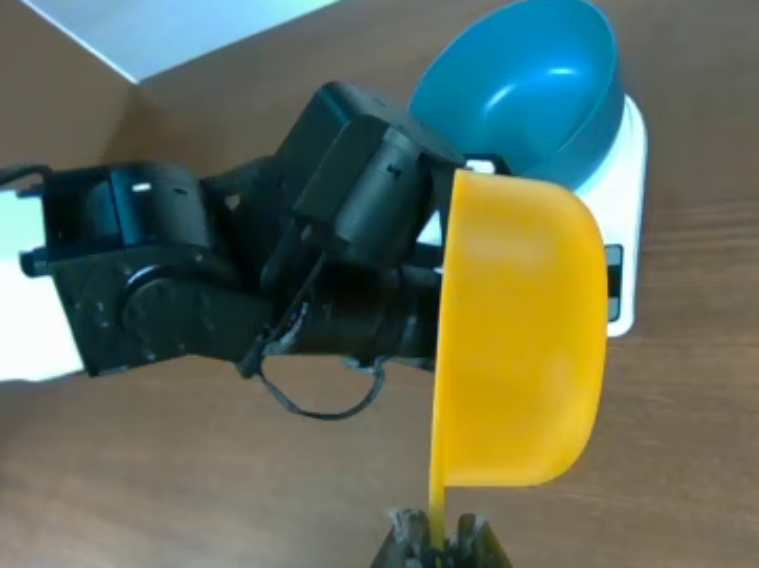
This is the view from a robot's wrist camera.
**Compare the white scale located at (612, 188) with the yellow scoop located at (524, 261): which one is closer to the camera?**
yellow scoop

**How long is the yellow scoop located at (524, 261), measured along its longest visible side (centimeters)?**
4.9

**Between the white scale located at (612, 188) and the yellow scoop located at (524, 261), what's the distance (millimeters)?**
410

